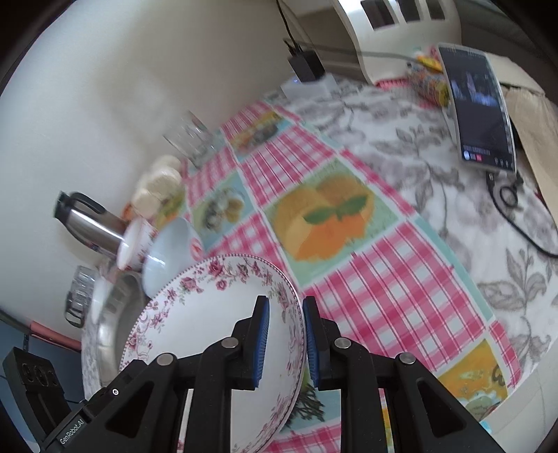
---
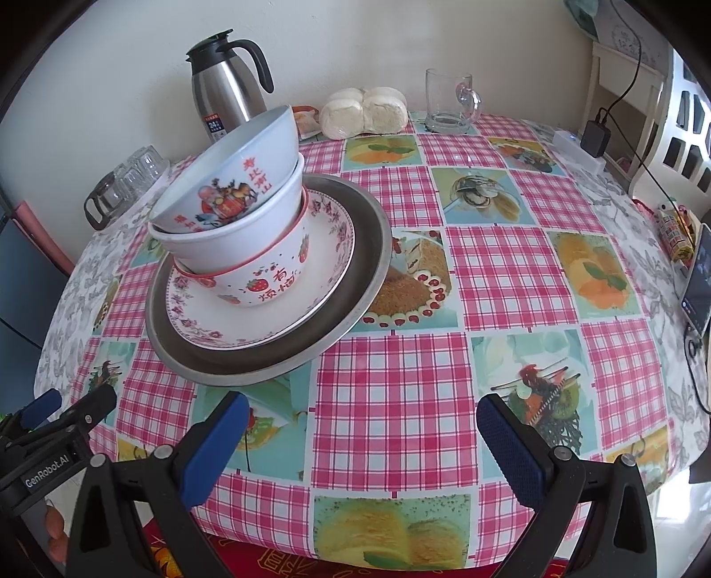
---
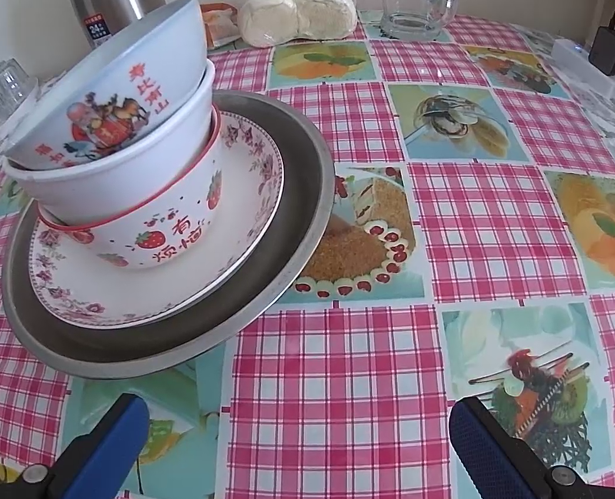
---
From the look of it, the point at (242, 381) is 19.6 centimeters from the camera.
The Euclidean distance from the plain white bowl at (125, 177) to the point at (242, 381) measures 13.0 centimeters.
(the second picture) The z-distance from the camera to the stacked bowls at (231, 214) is 12.5 centimeters.
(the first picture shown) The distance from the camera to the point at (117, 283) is 30.5 centimeters.
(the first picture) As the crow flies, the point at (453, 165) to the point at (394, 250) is 12.5 centimeters.
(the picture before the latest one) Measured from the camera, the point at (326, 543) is 14.7 centimeters away.
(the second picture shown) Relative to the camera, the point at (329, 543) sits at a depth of 14.7 centimeters.
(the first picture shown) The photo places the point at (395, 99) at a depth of 24.5 centimeters.
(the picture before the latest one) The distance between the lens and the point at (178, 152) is 53.2 centimeters.
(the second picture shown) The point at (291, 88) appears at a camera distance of 43.6 centimeters.
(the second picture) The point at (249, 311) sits 21.3 centimeters from the camera.
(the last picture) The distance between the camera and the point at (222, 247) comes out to 20.9 centimeters.
